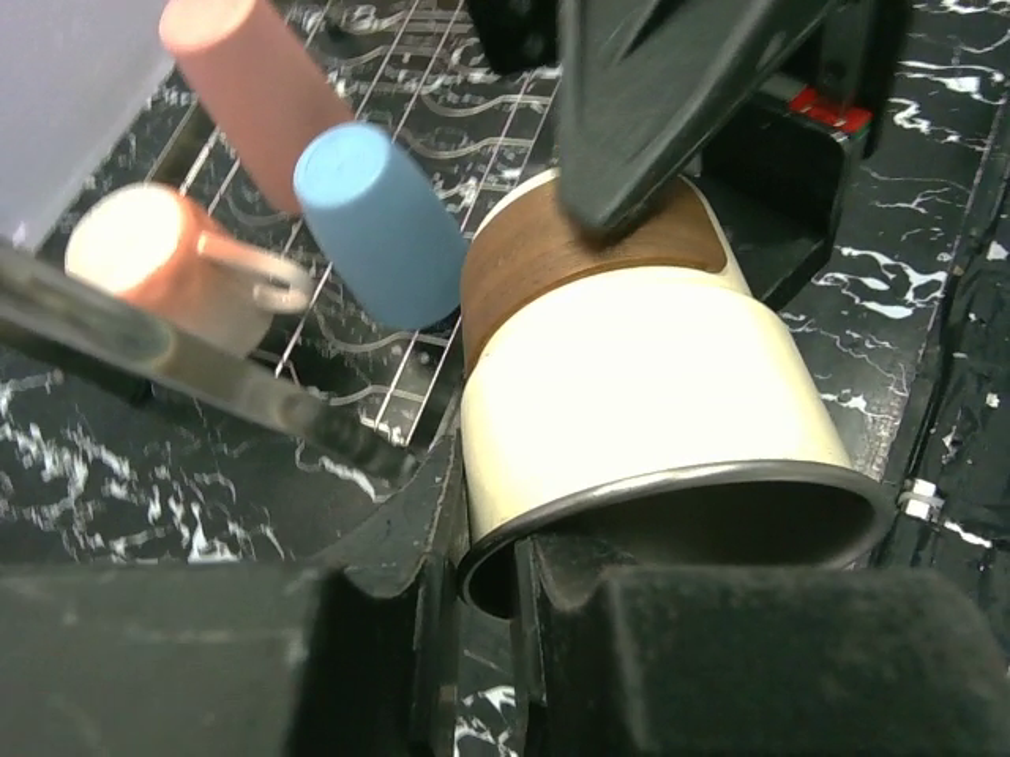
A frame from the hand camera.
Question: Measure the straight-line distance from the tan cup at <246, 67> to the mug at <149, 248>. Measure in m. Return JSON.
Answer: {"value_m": 0.117}

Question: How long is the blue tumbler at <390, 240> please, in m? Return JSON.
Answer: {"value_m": 0.120}

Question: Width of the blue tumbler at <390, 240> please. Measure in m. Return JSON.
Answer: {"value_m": 0.065}

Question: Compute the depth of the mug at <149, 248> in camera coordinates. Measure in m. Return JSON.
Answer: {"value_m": 0.331}

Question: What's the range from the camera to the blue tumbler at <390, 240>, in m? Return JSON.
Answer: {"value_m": 0.314}

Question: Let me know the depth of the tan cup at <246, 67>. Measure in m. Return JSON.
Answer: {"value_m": 0.347}

